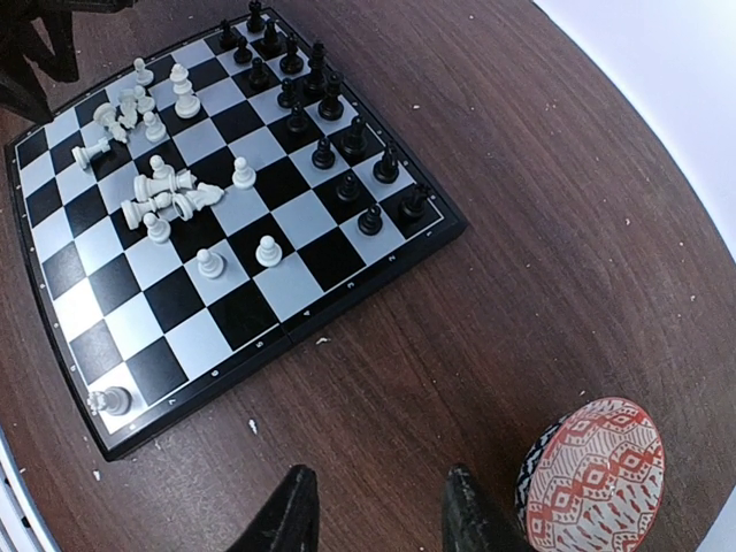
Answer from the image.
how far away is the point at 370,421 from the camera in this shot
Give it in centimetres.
22.9cm
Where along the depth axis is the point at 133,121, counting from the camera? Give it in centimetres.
23.9cm
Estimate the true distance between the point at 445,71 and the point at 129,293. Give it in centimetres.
32.1cm
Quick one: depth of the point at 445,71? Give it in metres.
0.330m
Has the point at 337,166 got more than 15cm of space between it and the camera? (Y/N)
Y
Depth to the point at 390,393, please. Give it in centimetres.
23.6cm
